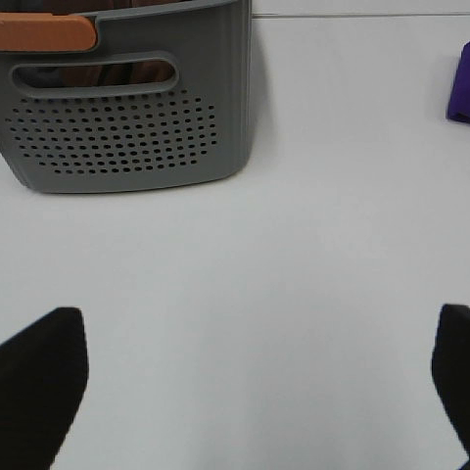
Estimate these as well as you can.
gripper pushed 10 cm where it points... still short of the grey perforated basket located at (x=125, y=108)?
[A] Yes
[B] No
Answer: A
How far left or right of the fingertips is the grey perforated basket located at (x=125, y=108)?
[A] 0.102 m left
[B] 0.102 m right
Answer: A
